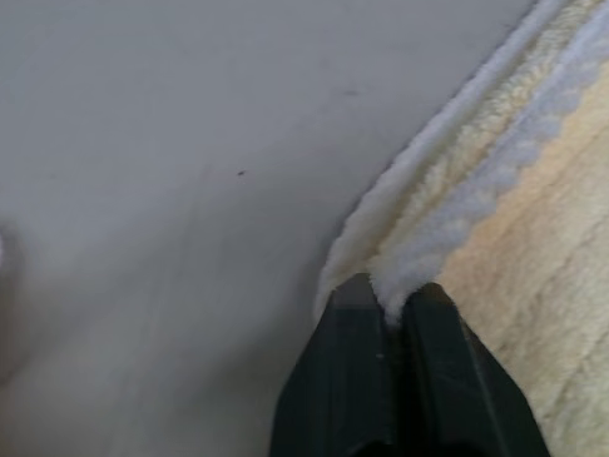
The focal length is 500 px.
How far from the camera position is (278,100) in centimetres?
16.1

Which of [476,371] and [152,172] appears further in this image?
[152,172]

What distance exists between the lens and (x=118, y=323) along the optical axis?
0.444 feet

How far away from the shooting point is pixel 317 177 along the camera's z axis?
0.140 meters

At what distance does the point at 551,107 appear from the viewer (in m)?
0.112

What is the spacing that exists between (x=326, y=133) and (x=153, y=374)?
8.2cm

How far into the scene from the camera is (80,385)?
129mm

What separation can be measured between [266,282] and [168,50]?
111mm

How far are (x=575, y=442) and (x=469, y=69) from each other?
10.3 centimetres

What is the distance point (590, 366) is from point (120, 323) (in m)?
0.114

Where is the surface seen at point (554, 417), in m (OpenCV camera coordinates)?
(0.046, 0.035, 0.087)

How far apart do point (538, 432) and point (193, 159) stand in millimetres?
127

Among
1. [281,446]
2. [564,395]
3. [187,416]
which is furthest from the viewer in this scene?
[187,416]

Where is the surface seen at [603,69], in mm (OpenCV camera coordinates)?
(72, -39, 116)

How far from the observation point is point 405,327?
7.5 centimetres

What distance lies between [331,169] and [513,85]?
0.052 metres

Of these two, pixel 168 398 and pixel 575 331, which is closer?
pixel 575 331

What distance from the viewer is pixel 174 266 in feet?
0.457

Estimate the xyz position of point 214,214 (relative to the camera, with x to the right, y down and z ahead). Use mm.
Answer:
(-26, -4, 145)

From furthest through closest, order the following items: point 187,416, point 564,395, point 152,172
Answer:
point 152,172 → point 187,416 → point 564,395

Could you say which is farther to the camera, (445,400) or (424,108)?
(424,108)

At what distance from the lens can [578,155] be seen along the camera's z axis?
0.109m

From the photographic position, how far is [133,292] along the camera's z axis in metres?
0.139
